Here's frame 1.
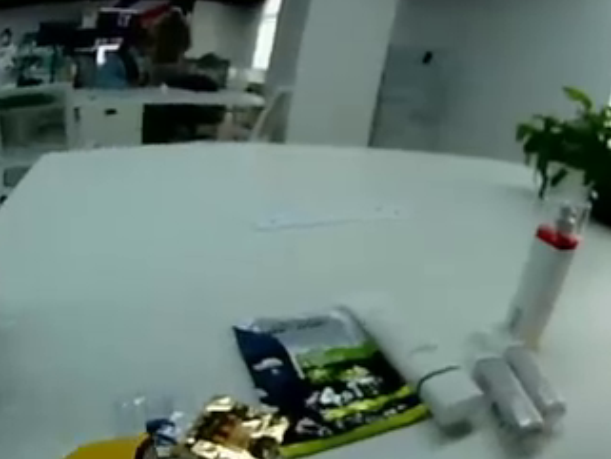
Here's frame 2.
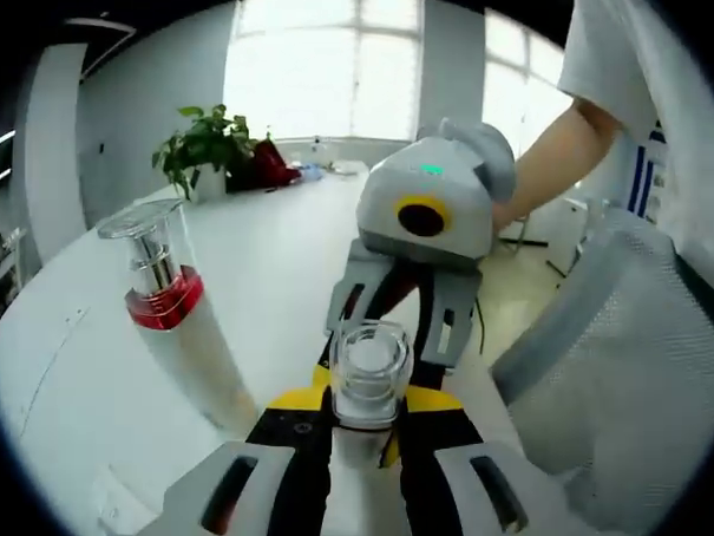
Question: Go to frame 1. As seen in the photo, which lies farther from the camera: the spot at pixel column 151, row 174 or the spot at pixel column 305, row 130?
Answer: The spot at pixel column 305, row 130.

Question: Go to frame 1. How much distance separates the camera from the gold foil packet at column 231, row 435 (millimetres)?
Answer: Somewhere near 248 millimetres.

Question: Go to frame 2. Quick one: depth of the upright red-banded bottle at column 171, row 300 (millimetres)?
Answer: It's about 87 millimetres away.

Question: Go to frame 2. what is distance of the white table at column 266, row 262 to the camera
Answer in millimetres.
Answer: 377 millimetres.

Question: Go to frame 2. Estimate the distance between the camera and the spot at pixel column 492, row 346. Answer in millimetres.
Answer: Its depth is about 1281 millimetres.

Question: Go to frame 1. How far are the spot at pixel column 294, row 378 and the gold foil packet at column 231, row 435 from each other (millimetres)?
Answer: My estimate is 78 millimetres.

